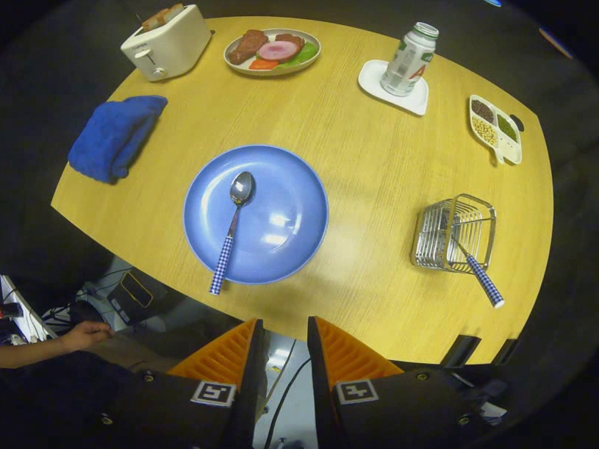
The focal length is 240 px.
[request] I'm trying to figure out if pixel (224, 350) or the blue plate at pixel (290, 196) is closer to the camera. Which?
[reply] pixel (224, 350)
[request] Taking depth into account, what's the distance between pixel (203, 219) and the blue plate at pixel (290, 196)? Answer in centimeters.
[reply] 13.5 cm
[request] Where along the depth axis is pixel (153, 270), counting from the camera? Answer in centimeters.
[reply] 34.3 cm
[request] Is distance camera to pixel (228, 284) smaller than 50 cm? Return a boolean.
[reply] true
